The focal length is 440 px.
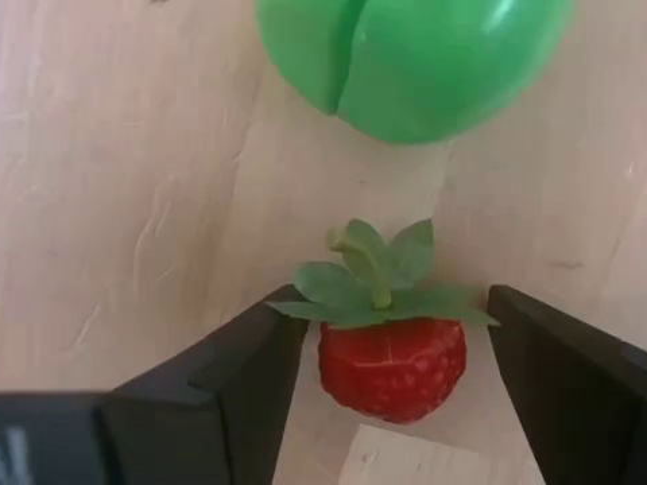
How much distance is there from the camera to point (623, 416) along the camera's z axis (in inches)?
2.34

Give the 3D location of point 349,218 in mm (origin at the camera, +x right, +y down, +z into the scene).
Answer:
(6, -6, 103)

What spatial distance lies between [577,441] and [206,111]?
0.10 metres

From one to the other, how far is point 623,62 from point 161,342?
128 mm

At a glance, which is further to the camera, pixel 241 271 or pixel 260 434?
pixel 241 271

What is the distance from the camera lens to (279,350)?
89 mm

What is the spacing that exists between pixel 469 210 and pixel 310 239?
39mm

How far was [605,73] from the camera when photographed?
0.10 metres

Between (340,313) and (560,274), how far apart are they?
56 mm

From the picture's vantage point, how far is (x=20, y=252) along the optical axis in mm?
106

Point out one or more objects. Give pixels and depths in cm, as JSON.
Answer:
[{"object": "red strawberry", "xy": [391, 364], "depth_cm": 9.0}]

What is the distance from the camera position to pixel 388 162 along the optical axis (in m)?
0.10

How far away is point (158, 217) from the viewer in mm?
104

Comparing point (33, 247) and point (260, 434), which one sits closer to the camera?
point (260, 434)

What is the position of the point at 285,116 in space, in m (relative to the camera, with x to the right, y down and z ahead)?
(-0.009, -0.028, 0.099)

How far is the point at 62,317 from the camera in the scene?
110 millimetres

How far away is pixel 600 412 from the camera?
0.210 feet
